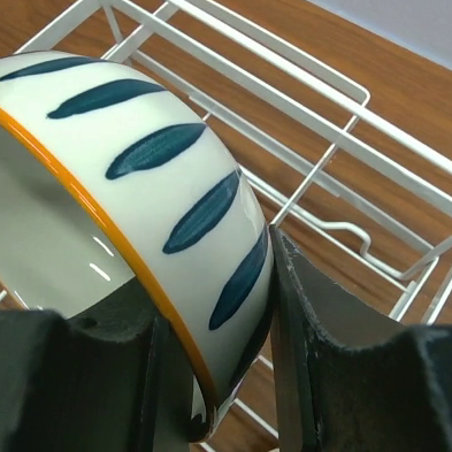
Question: Which way along the image's horizontal axis does the white bowl at (92, 182) need to go to meet the dish rack at (306, 77)? Reply with left or right.
Answer: Right.

Question: In the image, should the white bowl at (92, 182) move up or down to reach the dish rack at (306, 77)?
Answer: Up.

Question: If the robot picked up the dish rack at (306, 77) and set it down at the white bowl at (92, 182), would the object move farther from the camera or closer to the camera?
Answer: Closer.

